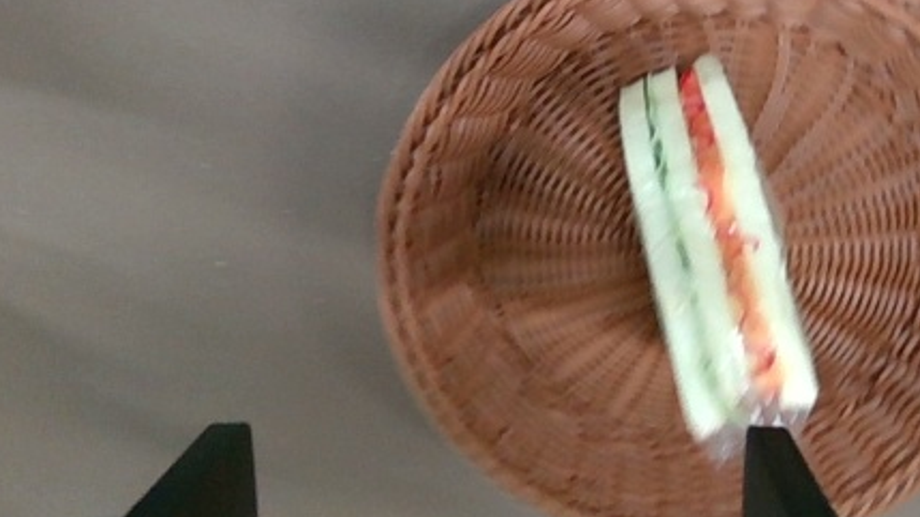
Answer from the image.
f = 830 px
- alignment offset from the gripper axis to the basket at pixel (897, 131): 16.6cm right, 3.3cm up
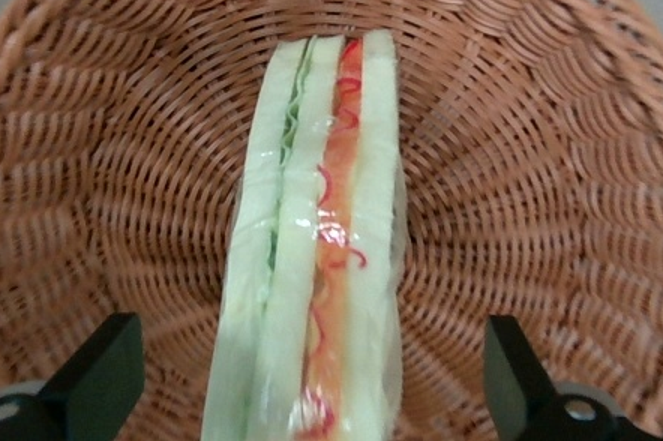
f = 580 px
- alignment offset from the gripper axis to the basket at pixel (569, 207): 10.2cm right, 0.7cm up
